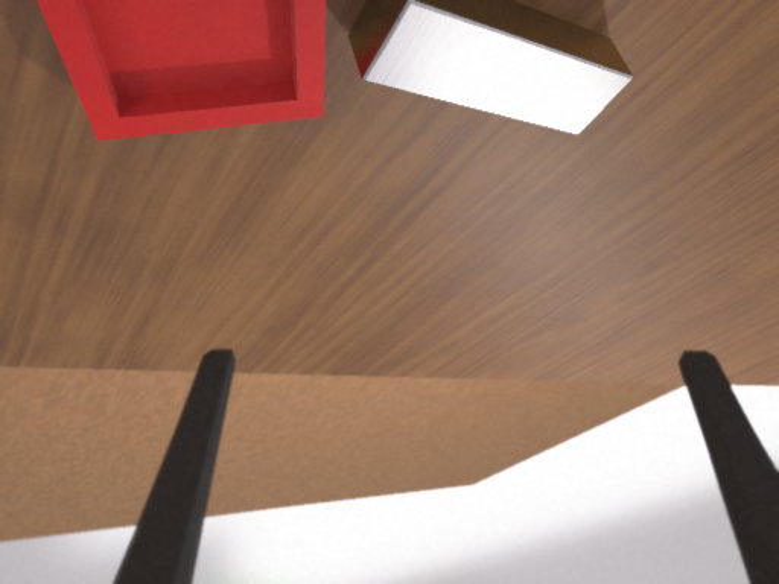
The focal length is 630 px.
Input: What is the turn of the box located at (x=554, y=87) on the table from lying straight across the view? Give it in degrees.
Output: 29
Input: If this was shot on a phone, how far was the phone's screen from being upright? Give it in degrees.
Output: 27
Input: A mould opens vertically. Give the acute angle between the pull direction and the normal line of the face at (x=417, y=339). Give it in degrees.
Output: 0
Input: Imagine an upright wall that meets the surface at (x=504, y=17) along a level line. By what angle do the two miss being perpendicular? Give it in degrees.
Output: 90
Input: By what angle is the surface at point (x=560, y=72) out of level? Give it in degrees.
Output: 0
